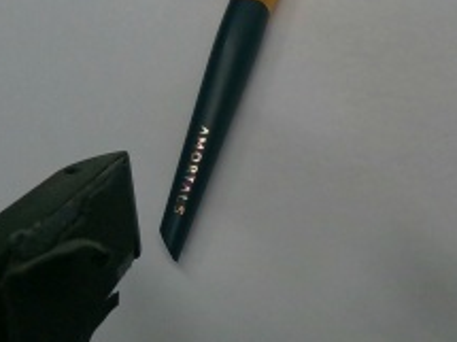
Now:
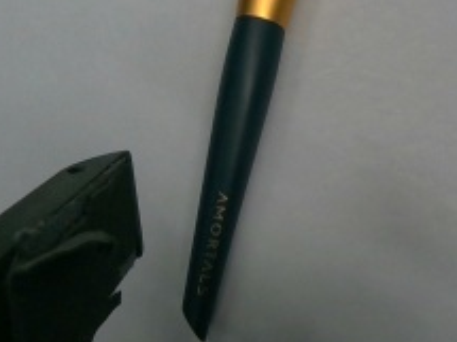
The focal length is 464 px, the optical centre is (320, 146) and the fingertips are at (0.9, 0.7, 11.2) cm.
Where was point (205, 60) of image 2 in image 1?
[205, 40]
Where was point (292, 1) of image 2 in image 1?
out of view
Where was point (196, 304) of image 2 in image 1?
[172, 224]
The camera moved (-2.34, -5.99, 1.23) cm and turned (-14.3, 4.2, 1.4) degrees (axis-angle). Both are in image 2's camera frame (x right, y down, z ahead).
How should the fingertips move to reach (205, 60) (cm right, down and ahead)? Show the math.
In image 1: (205, 40)
Lens distortion: small
Without the rotation = (205, 40) rotated by (14.3, -4.2, -1.4) degrees = (151, -93)
Disparity in y = -93 - 60 = -153 px
Pixels from centre = -93 - 146 = -239 px
Depth = (focal length * move down - pixels from centre * move ahead) / disparity = (464 * (-5.99) - (-239) * 1.23) / (-153) = (-2779.36 - (-293.97)) / (-153) = -2485.39 / (-153) = 16.2 cm
Right of the camera = (x - centre x) * depth / focal length = (205 - 320) * 16.2 / 464 = -4.0 cm
Down from the camera = (y - centre y) * depth / focal length = (60 - 146) * 16.2 / 464 = -3.0 cm
Offset = (right, down, depth) - fingertips = (-4.0, -3.0, 16.2) - (0.9, 0.7, 11.2) = (-4.9, -3.7, 5.0) cm
Between the fingers? no
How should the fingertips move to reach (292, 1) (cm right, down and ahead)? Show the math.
In image 1: out of view, so can't triangulate
Depth by eye: about 15.3 cm
Right of the camera = (x - centre x) * depth / focal length = (292 - 320) * 15.3 / 464 = -0.9 cm
Down from the camera = (y - centre y) * depth / focal length = (1 - 146) * 15.3 / 464 = -4.8 cm
Offset = (right, down, depth) - fingertips = (-0.9, -4.8, 15.3) - (0.9, 0.7, 11.2) = (-1.8, -5.5, 4.1) cm
Between the fingers? no
